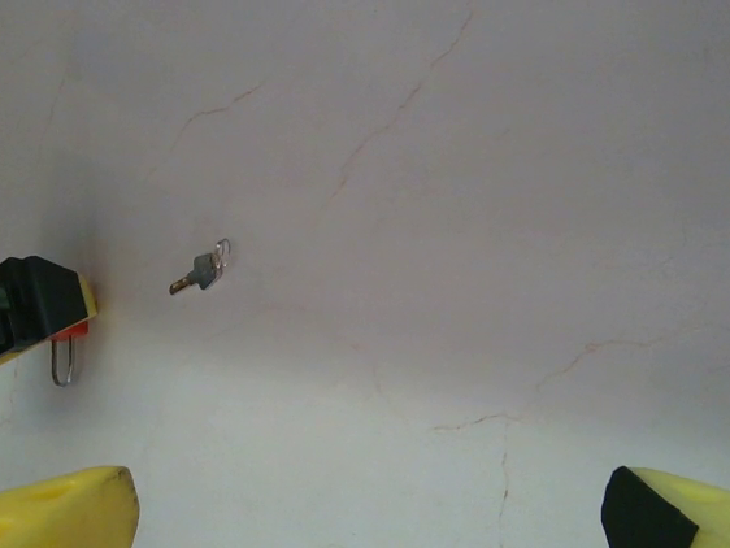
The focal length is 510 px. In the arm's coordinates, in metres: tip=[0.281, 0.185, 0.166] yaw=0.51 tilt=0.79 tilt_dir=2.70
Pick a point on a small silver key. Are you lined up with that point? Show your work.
Small silver key: pixel (209, 265)
Spot straight below the gripper: (548, 434)
Offset right in the picture ≈ -0.217 m
Offset up in the picture ≈ 0.104 m
Picture right, in the arm's axes = (cos(yaw), sin(yaw)) = (cos(0.51), sin(0.51)) = (0.873, 0.488)
Picture up, in the arm's axes = (-sin(yaw), cos(yaw)) = (-0.488, 0.873)
Move = offset right × picture right + offset up × picture up = -0.217 × (0.873, 0.488) + 0.104 × (-0.488, 0.873) = (-0.240, -0.015) m
New position = tip + move = (0.281, 0.185) + (-0.240, -0.015) = (0.041, 0.170) m
Distance to move = √((-0.240)² + (-0.015)²) = 0.240 m
Lined up (within 0.02 m)? 0.240 ≥ 0.02, so no
